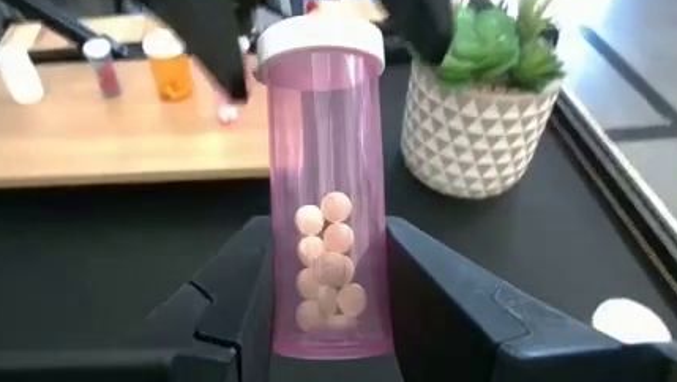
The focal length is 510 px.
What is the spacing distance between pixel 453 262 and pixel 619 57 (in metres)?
2.380

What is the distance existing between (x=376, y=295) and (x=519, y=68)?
382 millimetres

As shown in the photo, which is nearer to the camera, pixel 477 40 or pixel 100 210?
pixel 477 40

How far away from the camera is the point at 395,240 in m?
0.094

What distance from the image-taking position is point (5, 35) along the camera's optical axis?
67.2cm

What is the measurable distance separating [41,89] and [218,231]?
10.92 inches

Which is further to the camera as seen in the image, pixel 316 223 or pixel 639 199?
pixel 639 199

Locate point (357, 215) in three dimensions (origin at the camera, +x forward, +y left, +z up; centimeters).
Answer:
(9.5, -0.3, -0.4)

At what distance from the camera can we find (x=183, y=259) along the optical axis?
1.512 ft

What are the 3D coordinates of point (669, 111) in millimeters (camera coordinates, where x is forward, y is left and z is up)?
(1900, -1165, 285)

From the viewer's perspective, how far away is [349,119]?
3.80 inches

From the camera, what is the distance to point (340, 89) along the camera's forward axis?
9.6 cm

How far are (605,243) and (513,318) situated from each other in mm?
471

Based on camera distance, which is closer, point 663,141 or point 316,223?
point 316,223

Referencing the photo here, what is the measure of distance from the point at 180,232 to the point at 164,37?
0.207m

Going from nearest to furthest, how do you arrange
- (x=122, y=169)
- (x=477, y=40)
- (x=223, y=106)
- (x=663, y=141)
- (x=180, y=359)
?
(x=180, y=359) < (x=477, y=40) < (x=122, y=169) < (x=223, y=106) < (x=663, y=141)

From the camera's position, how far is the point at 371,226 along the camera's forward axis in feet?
0.317

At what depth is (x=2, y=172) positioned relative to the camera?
1.530 feet

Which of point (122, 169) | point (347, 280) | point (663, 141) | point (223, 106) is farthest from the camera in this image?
point (663, 141)

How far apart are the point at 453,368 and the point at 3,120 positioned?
59.1cm

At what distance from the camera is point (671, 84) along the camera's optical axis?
6.586 feet

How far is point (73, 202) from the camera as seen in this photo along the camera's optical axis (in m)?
0.504

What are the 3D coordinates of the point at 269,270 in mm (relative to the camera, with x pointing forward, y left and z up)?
(86, 12, -13)
